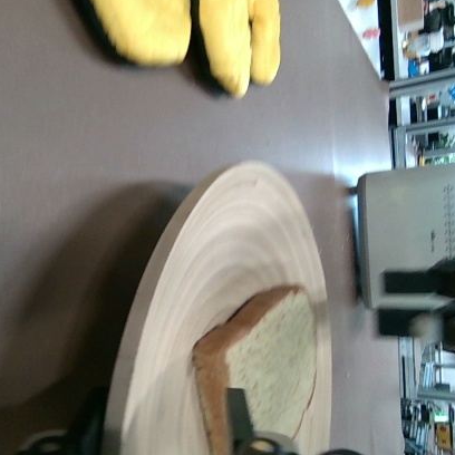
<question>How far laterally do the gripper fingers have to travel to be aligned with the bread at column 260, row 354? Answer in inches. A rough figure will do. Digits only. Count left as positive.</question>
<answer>-2</answer>
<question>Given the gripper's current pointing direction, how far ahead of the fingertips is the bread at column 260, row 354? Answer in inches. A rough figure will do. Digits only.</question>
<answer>4</answer>
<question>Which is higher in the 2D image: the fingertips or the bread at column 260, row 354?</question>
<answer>the bread at column 260, row 354</answer>
